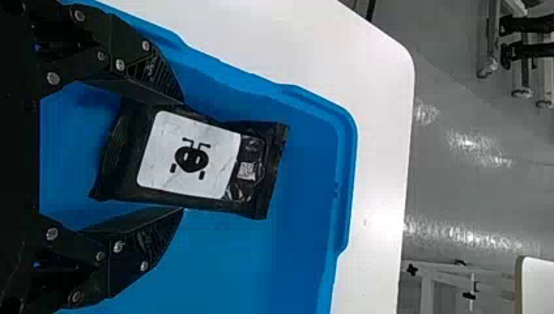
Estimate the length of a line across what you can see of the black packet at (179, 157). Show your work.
True span ≈ 13.7 cm
Endpoints: (105, 148), (278, 169)
Span in the image = sqrt((278 - 105)^2 + (169 - 148)^2) = 174 px
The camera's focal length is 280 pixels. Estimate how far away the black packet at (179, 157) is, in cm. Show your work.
Distance from the camera = focal length * true span / span in the image = 280 * 13.7 / 174 = 22.0 cm
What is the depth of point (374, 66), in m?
0.391
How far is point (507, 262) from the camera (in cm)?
228.7
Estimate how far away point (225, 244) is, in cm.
25.6
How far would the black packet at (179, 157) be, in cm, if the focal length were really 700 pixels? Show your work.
Distance from the camera = focal length * true span / span in the image = 700 * 13.7 / 174 = 55.1 cm
